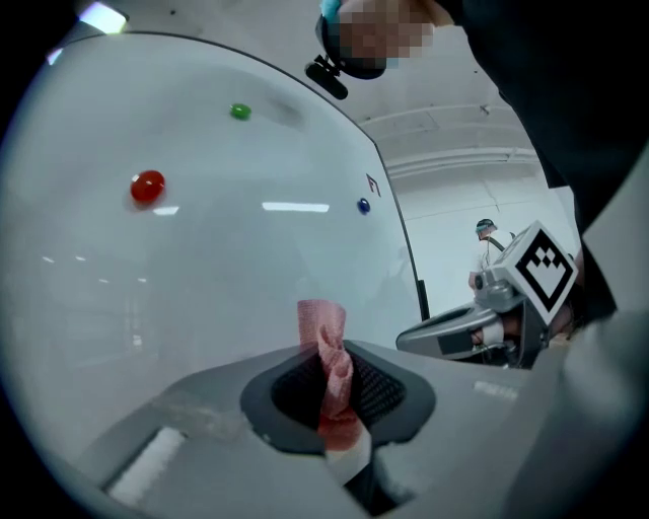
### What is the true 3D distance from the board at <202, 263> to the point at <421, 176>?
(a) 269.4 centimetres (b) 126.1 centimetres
(a)

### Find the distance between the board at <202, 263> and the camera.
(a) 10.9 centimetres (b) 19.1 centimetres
(a)

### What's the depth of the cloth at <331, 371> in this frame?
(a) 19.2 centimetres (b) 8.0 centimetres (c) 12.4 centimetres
(b)

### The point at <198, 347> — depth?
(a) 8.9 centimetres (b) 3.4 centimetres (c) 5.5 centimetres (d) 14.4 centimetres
(a)

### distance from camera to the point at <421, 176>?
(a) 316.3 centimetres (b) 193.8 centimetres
(b)

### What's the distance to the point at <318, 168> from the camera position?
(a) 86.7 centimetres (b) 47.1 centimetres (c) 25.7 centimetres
(c)

